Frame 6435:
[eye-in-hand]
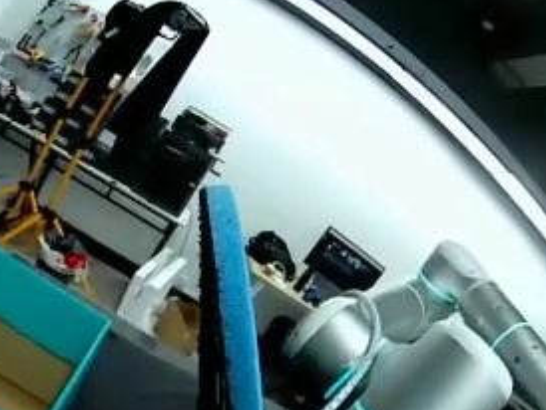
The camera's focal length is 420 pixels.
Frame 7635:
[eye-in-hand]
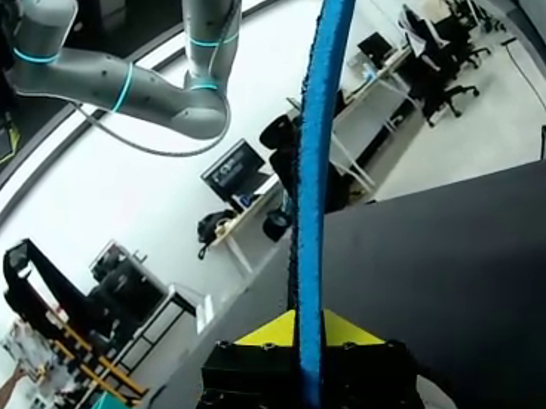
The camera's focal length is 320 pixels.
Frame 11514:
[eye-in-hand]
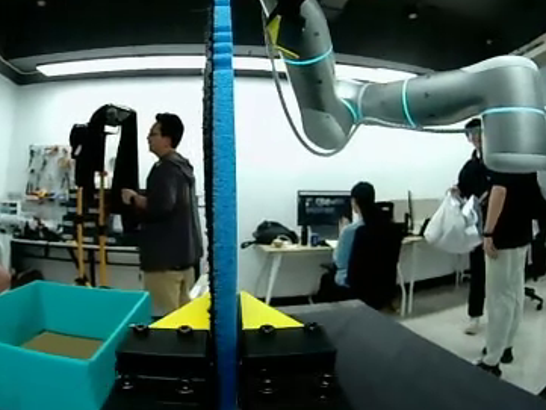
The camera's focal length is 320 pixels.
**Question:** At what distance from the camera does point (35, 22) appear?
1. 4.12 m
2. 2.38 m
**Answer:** 2

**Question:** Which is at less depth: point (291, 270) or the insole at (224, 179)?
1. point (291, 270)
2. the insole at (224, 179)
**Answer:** 2

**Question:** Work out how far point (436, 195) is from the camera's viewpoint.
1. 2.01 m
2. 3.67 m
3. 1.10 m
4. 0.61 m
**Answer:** 2

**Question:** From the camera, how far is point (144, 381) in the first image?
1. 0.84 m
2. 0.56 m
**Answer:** 1

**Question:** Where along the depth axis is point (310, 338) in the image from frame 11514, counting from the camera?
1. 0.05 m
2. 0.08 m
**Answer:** 2

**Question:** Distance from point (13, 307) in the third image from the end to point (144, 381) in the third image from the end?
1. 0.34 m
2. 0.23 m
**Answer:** 1

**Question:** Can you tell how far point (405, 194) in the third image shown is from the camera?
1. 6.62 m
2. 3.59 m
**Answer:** 2

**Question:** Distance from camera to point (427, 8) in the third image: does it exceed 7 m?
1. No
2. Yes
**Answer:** 1

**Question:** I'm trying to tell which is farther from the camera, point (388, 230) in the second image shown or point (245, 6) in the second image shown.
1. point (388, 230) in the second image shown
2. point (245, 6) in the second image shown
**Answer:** 2

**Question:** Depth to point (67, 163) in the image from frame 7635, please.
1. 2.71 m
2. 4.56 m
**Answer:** 1

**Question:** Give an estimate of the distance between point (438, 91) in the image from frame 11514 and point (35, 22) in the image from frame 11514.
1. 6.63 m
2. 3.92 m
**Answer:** 2

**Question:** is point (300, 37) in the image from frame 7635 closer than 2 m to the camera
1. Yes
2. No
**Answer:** 2

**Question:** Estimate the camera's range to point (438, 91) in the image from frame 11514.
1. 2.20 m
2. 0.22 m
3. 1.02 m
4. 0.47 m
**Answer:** 4

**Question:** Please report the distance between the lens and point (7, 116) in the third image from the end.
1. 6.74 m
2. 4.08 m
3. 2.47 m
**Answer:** 3

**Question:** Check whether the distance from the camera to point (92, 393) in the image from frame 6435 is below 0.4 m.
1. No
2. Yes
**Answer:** 1

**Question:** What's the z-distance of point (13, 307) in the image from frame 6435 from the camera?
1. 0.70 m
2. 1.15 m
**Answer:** 1

